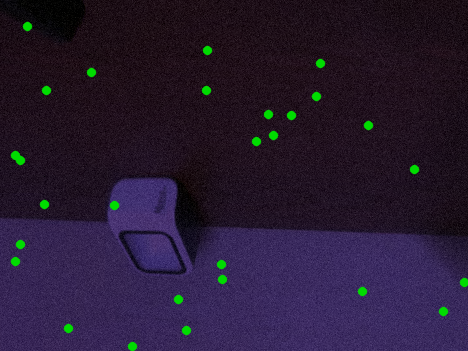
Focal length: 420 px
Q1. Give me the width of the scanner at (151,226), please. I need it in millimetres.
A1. 119 mm.

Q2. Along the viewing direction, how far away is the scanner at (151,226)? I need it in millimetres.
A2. 493 mm.

